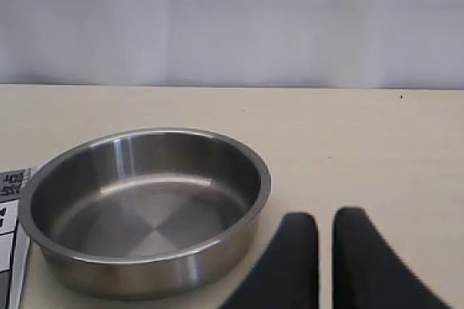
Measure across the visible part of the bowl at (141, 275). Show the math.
Real size ≈ 16.2 cm
Opposite edges: (21, 220), (261, 208)
Apparent size = √((261 − 21)² + (220 − 208)²) = 240 px
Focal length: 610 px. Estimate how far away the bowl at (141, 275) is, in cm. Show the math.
Distance = focal length × real size / apparent size = 610 × 16.2 / 240 = 41.2 cm
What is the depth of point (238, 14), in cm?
69.3
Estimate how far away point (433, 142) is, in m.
0.62
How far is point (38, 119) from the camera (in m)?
0.65
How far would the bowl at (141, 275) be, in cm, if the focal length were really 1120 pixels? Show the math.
Distance = focal length × real size / apparent size = 1120 × 16.2 / 240 = 75.6 cm
